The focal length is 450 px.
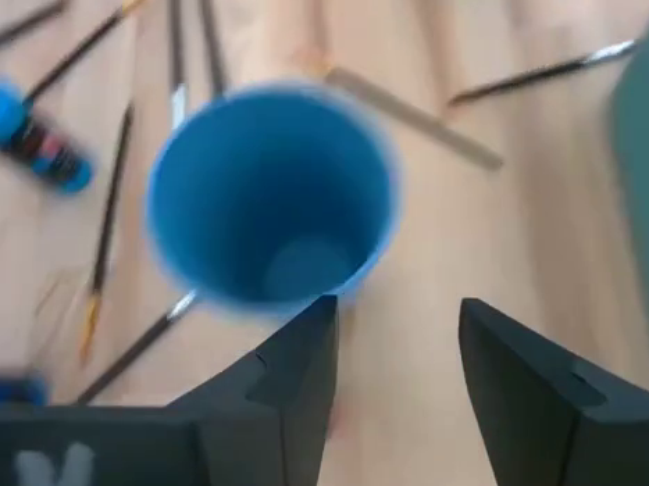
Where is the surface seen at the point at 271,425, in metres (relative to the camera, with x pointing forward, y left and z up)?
(0.052, 0.006, -0.021)

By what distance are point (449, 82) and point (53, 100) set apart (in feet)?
0.897

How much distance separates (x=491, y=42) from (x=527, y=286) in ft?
0.593

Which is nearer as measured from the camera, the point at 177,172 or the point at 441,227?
the point at 177,172

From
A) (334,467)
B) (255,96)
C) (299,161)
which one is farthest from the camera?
(334,467)

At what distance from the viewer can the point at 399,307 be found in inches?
10.28

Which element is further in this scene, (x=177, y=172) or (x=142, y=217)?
(x=142, y=217)

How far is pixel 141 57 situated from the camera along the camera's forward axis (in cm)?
33.2

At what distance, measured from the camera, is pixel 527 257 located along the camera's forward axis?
264 mm

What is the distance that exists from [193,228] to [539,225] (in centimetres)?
20.5

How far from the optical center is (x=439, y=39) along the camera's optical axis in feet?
1.049

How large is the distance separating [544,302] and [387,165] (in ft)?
0.523

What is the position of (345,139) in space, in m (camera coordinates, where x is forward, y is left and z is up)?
(0.174, -0.008, 0.040)

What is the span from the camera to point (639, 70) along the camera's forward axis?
233 millimetres

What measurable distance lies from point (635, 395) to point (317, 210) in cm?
19.7

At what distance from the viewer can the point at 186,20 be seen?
34.0cm

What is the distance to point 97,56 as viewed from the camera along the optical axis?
33.5cm

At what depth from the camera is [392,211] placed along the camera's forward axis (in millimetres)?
150

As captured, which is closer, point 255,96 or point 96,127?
point 255,96

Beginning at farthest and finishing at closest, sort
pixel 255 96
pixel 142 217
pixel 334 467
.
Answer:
pixel 142 217 → pixel 334 467 → pixel 255 96

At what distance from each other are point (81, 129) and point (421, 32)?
0.246 m

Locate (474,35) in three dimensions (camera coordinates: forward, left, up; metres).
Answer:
(0.319, -0.110, 0.151)

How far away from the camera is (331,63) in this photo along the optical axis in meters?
0.319
